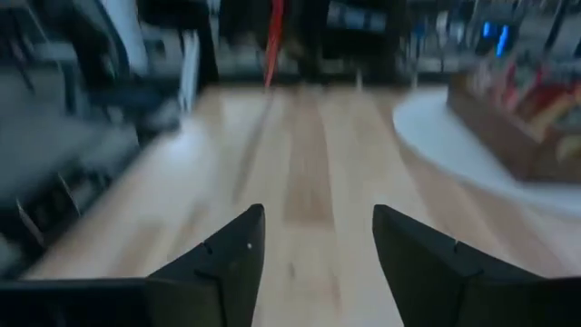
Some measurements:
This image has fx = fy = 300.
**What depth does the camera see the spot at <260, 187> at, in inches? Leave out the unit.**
12.0

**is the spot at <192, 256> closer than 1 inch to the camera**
no

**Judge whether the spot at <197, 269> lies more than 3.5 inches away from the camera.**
no

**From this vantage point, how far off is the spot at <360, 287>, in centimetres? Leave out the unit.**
20.4

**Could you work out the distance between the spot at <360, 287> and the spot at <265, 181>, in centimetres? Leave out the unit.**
15.2

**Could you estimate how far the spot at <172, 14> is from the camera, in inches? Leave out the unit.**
8.6

